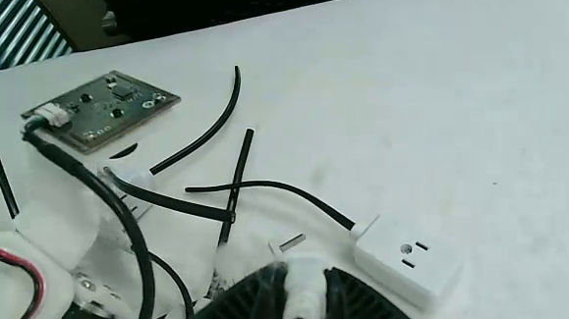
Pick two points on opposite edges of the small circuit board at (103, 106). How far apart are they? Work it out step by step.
True span ~ 8.3 cm
Edge pixels: (54, 135), (146, 82)
Span in pixels = sqrt((146 - 54)**2 + (135 - 82)**2) = 106 px
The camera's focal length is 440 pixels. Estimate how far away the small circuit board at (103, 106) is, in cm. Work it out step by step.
Depth = focal length * true span / span in pixels = 440 * 8.3 / 106 = 34.5 cm
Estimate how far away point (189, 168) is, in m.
0.307
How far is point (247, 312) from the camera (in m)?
0.109
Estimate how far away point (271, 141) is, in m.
0.304
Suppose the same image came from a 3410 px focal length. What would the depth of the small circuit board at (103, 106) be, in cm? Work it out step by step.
Depth = focal length * true span / span in pixels = 3410 * 8.3 / 106 = 267.0 cm
